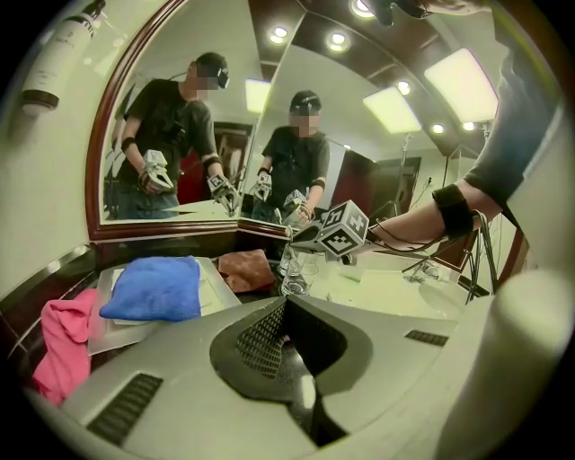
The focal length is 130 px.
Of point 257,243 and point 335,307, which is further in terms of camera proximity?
point 257,243

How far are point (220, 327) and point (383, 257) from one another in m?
0.764

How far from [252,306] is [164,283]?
7.96 inches

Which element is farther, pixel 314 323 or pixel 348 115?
pixel 348 115

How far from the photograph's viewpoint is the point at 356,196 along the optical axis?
74.96 inches

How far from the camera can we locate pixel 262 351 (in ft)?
0.219

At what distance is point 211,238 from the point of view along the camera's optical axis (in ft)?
1.209

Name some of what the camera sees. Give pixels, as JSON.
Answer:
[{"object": "glasses", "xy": [296, 269]}]

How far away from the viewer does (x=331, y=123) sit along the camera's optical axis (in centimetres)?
153.6

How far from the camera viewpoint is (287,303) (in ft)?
0.318

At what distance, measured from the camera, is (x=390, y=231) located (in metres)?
0.233

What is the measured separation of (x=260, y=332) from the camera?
0.221 ft

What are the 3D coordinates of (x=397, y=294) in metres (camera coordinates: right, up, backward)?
(0.467, -0.270, -0.430)

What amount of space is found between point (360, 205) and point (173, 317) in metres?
2.319

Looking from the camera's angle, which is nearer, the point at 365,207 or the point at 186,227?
the point at 186,227

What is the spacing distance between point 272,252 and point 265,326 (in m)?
0.407

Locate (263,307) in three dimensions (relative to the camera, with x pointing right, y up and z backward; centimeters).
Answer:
(-1.4, -5.4, -8.4)

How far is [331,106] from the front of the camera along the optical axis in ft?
4.195
